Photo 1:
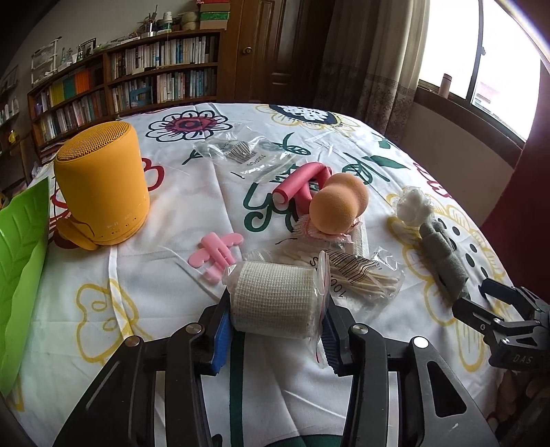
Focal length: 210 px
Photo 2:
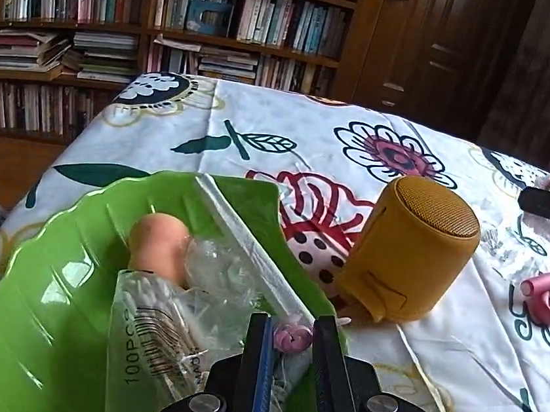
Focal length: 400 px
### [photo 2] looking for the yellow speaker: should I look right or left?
Right

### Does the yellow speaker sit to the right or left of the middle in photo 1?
Left

